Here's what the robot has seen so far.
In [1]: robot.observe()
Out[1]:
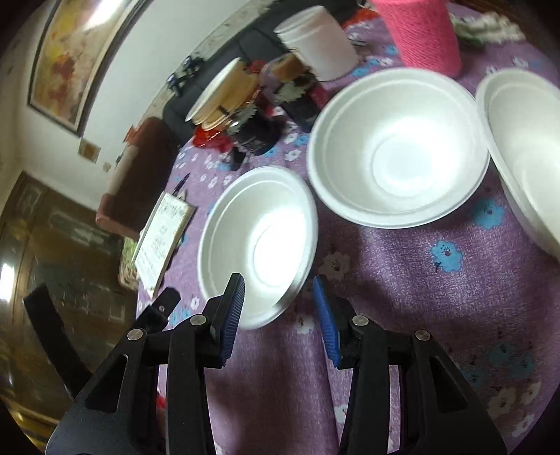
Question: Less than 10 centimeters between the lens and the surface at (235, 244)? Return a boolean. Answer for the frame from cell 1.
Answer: false

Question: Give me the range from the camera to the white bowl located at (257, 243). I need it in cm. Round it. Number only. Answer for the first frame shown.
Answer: 21

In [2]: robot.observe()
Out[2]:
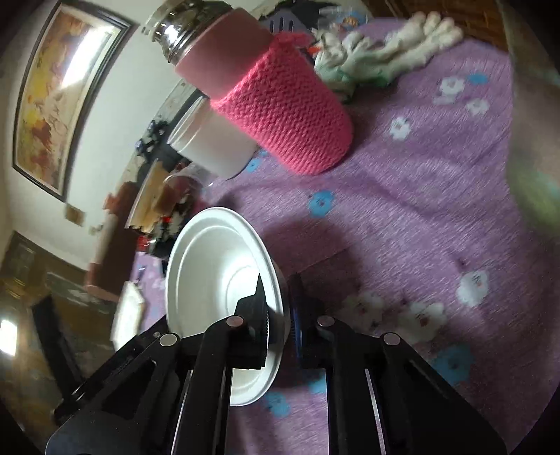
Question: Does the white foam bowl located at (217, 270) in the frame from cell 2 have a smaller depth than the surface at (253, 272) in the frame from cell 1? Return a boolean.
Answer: true

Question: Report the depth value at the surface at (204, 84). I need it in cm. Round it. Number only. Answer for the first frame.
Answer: 106

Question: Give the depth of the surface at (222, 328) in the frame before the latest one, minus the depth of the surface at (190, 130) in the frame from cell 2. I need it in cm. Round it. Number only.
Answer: -15

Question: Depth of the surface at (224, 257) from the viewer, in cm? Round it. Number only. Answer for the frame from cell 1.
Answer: 21

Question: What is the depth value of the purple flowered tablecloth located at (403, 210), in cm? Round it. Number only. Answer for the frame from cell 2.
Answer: 12

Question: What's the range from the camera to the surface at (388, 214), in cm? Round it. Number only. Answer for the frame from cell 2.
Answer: 13

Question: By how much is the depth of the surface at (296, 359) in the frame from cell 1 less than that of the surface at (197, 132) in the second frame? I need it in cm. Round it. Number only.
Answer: 8

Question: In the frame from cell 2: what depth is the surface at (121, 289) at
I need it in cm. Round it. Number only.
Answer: 111

